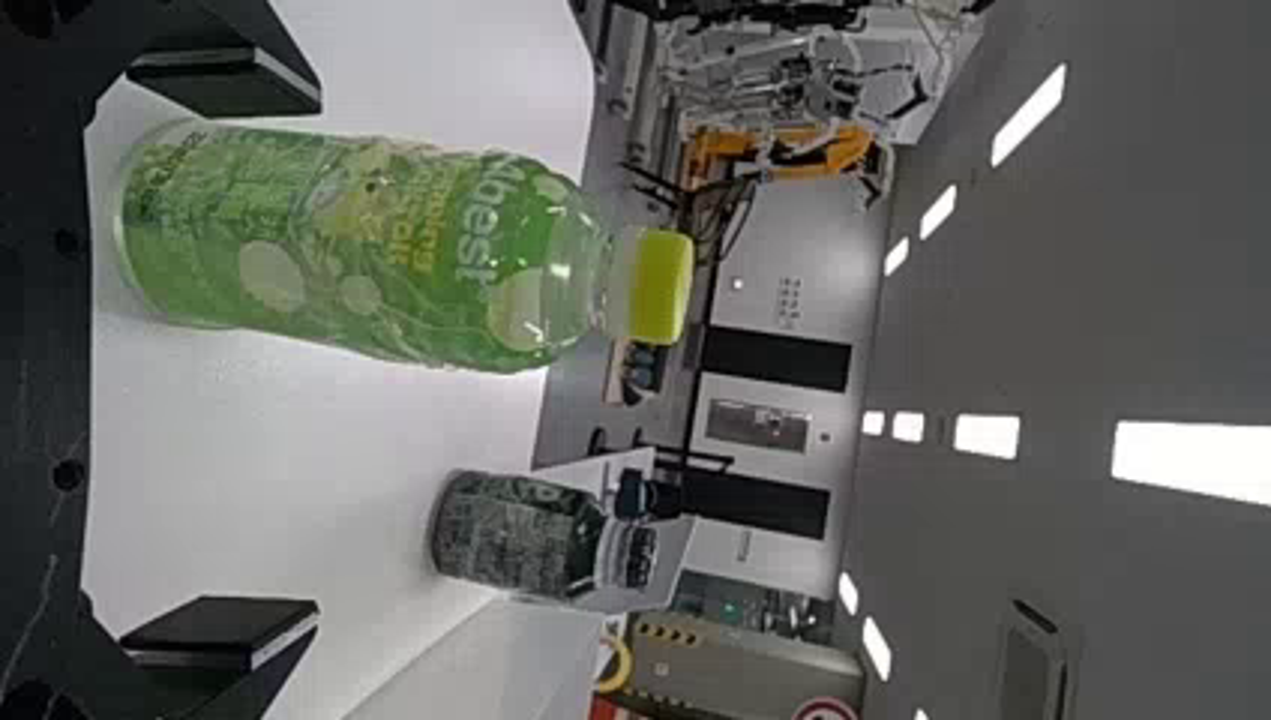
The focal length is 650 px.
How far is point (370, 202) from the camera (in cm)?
15.7
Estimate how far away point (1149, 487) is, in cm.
283.1
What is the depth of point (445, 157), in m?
0.166
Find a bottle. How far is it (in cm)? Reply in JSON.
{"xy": [400, 250], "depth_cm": 15.4}
